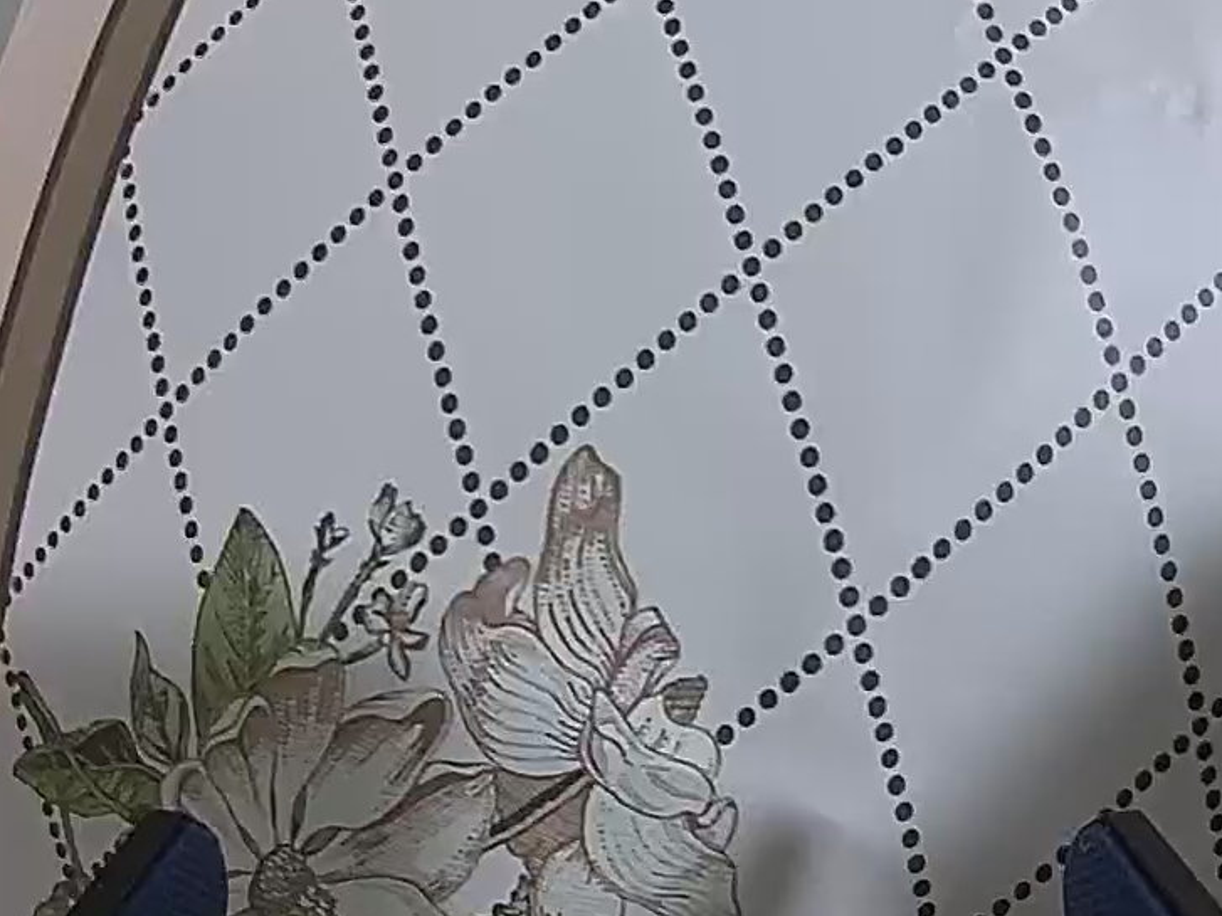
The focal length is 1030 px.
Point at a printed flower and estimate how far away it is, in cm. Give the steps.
Pixel: (562, 668)
Opposite edges: (491, 760), (704, 686)
Span in pixels = √((704 − 491)² + (760 − 686)²) = 225 px
True span ≈ 5.5 cm
Depth = focal length × true span ÷ span in pixels = 1030 × 5.5 ÷ 225 = 25.2 cm
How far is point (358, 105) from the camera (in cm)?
25.3
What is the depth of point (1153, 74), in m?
0.23
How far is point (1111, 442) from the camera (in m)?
0.23
